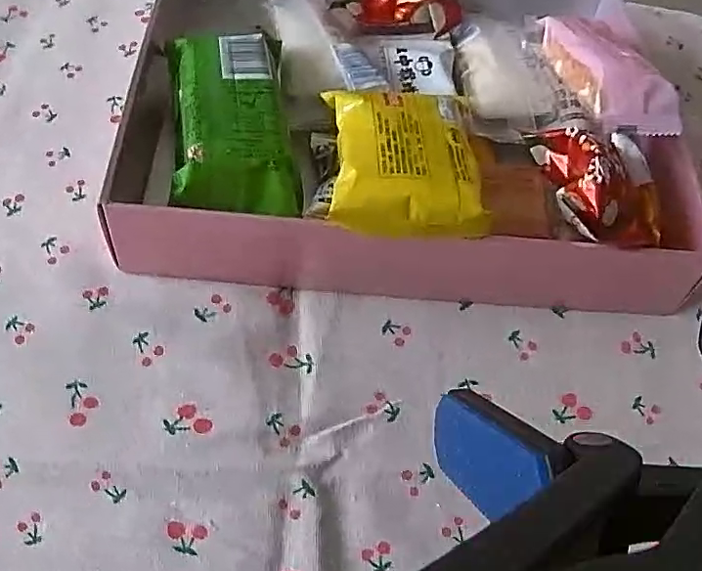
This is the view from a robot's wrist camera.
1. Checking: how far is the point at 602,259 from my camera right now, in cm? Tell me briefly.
It's roughly 27.2 cm from the lens.
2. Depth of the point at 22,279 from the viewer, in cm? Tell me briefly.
28.0 cm from the camera.
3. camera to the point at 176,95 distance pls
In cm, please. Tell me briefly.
Looks like 29.8 cm.
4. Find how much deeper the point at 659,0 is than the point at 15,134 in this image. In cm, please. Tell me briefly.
67.0 cm behind.
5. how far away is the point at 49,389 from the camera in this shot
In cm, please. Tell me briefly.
25.6 cm.
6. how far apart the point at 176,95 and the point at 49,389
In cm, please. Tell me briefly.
They're about 13.4 cm apart.
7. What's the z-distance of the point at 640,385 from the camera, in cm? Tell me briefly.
Approximately 29.0 cm.
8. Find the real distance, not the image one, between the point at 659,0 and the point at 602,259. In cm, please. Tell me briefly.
It's about 91.7 cm.
